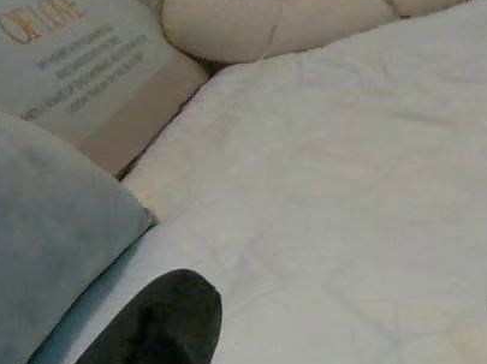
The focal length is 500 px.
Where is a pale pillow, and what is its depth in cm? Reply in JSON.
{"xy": [295, 21], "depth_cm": 103.6}
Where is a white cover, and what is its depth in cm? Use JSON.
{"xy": [362, 184], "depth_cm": 51.8}
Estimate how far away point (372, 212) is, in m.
0.469
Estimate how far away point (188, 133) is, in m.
0.805
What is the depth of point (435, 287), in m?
0.362
